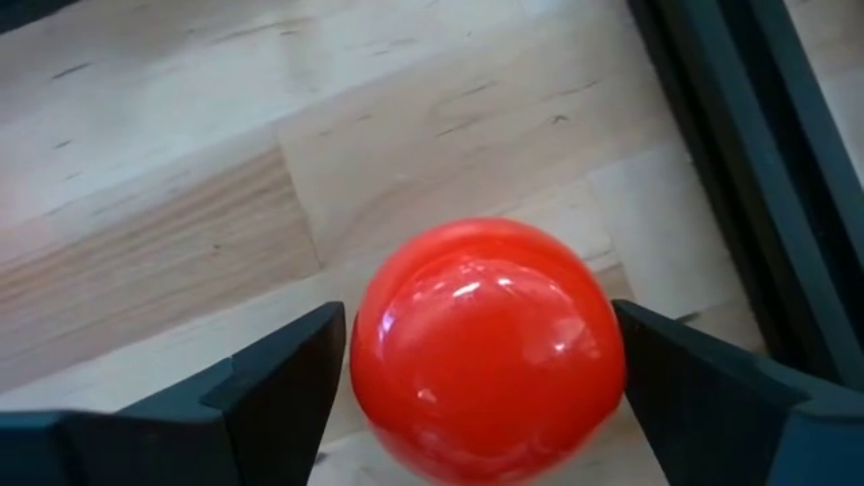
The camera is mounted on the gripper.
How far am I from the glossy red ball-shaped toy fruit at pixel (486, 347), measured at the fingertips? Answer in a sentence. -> Distance from the claw tips to the glossy red ball-shaped toy fruit at pixel (486, 347) is estimated at 3.0 centimetres.
